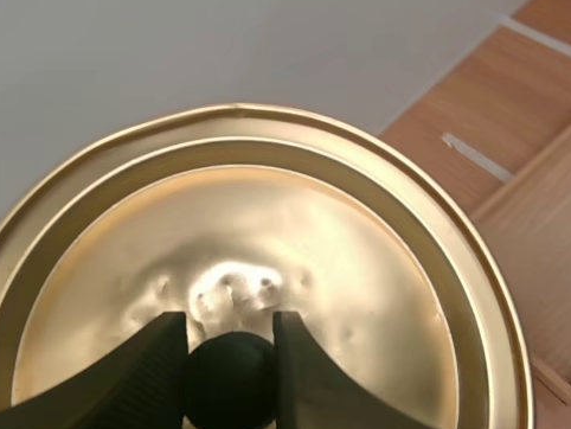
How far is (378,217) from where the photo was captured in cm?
15.0

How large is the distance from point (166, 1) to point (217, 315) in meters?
0.215

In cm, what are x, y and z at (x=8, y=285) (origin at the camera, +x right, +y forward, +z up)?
(-8.2, 13.5, -2.1)

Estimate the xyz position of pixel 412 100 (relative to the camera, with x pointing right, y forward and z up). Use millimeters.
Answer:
(147, 534, 132)

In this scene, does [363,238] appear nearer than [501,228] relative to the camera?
Yes

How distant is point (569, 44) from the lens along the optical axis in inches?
20.04

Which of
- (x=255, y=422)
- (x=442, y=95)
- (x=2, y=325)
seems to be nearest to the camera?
(x=255, y=422)

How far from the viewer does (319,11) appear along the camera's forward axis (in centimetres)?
35.9

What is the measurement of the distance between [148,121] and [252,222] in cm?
4.6

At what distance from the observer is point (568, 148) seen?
1.474ft

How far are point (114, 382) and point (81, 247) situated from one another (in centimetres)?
7.8

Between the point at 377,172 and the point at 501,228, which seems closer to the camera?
the point at 377,172

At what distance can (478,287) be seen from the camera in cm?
13.6

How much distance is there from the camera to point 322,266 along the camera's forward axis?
148mm

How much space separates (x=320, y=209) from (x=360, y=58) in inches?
12.52

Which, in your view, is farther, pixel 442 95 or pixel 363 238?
pixel 442 95

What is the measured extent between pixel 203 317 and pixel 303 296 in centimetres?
3.2

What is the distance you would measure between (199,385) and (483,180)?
1.403ft

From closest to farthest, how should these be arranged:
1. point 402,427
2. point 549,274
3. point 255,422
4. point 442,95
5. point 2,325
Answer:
point 402,427 → point 255,422 → point 2,325 → point 549,274 → point 442,95

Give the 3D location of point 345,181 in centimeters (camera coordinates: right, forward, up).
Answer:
(1.9, 15.0, 1.1)

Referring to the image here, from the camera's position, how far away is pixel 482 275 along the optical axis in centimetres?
13.7

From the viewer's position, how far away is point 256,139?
0.485ft

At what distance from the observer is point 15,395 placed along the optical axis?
0.137m
